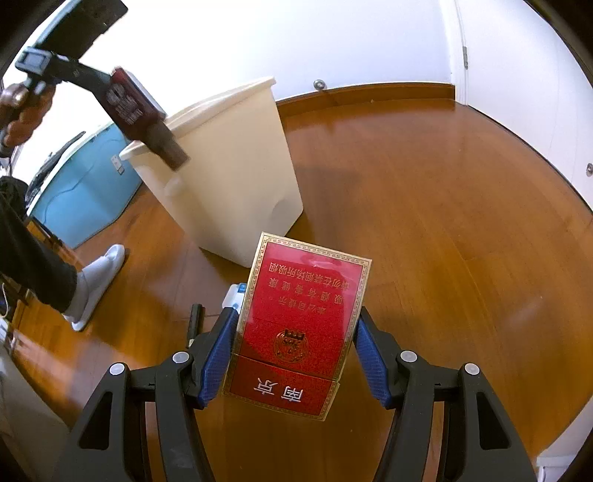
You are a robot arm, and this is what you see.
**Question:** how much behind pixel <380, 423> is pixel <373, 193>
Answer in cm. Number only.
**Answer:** 23.7

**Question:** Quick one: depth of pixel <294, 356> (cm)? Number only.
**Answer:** 10.4

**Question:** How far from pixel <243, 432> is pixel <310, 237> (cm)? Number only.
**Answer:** 32.0

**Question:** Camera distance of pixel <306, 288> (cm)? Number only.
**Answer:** 11.1

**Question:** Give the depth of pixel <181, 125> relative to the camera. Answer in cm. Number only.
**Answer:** 17.4

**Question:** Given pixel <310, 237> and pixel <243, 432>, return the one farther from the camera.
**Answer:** pixel <310, 237>

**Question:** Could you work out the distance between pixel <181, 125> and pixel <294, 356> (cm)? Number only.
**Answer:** 21.5

